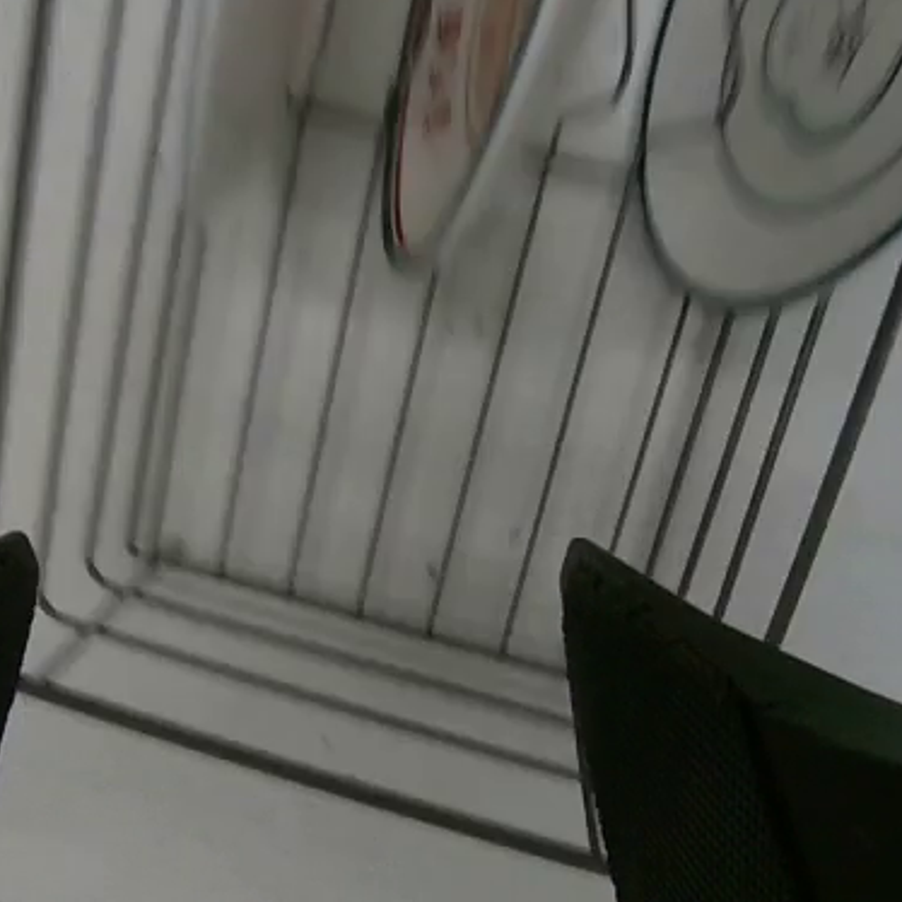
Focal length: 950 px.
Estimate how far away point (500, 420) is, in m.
0.384
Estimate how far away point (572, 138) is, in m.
0.355
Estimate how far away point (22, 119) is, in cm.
39.6
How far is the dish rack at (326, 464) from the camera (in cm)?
38.8
